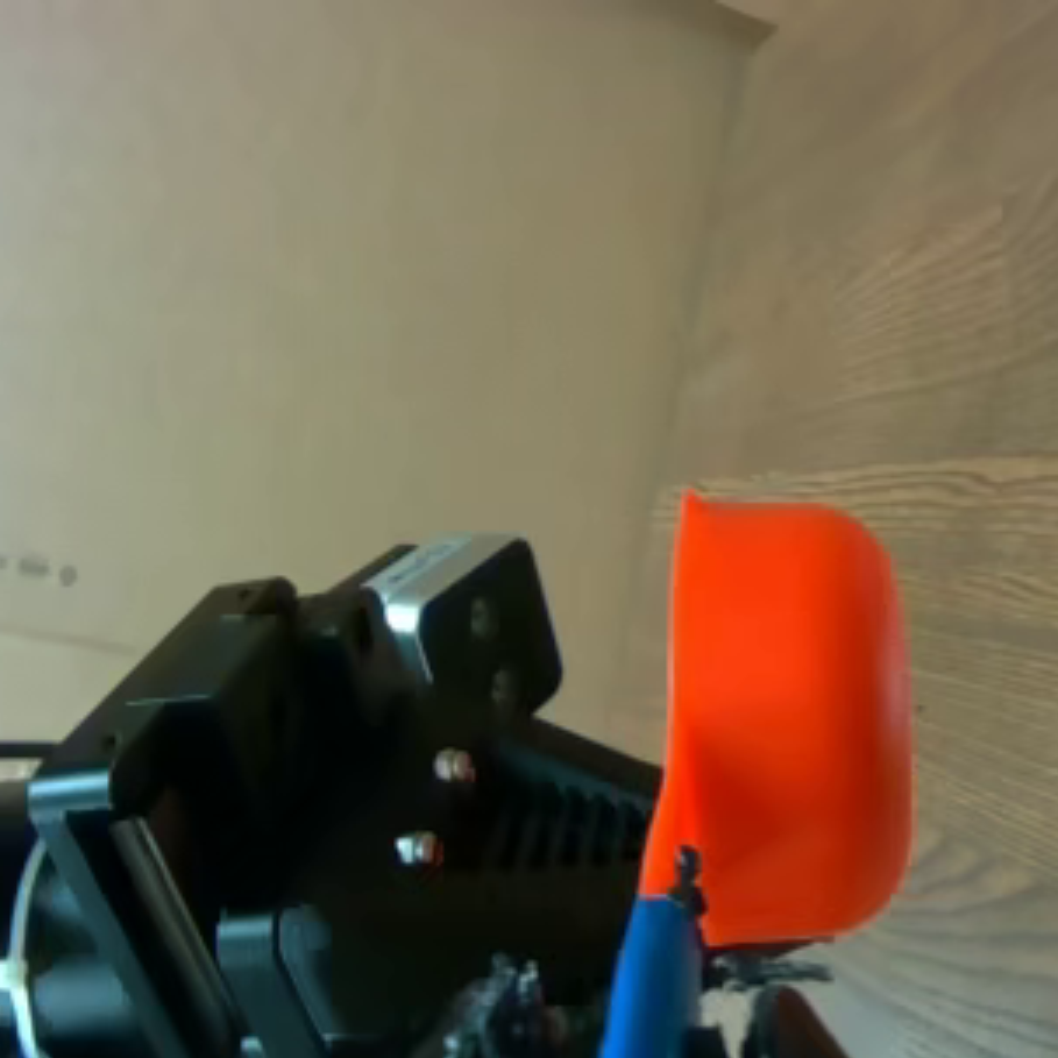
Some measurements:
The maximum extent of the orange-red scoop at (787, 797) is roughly 2 inches.
